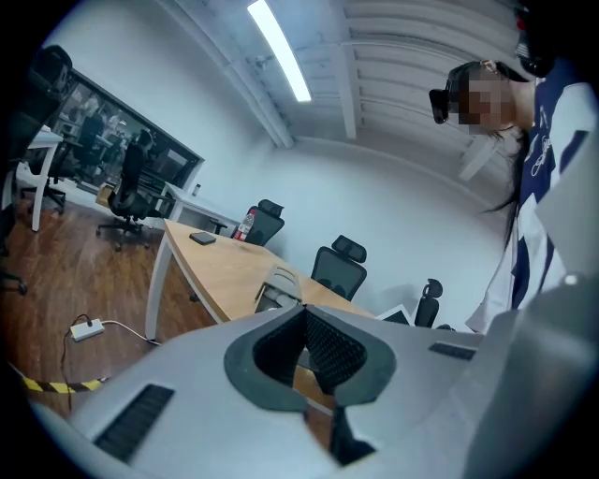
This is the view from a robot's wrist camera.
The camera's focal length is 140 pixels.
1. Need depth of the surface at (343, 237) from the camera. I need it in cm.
I'd say 131.4 cm.
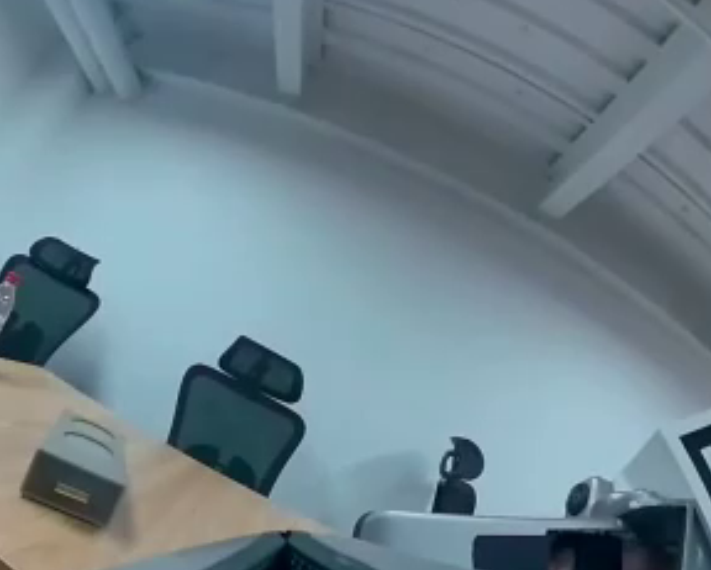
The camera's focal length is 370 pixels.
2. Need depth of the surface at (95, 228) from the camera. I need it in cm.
I'd say 184.7 cm.
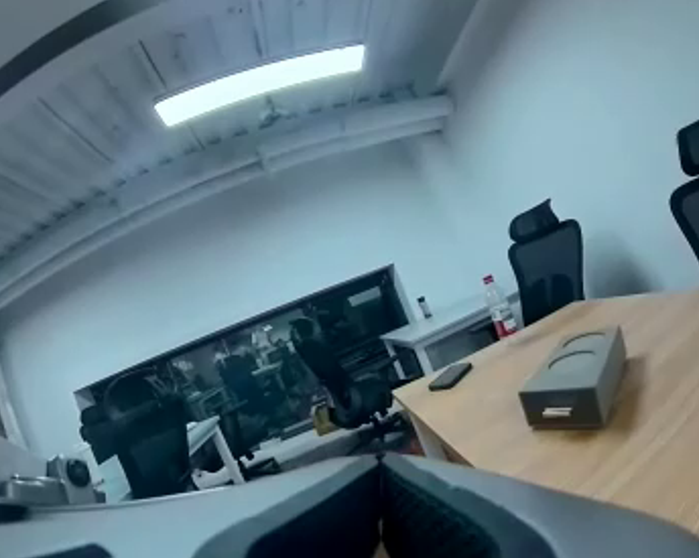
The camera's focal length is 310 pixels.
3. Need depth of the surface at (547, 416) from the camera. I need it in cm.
I'd say 35.9 cm.
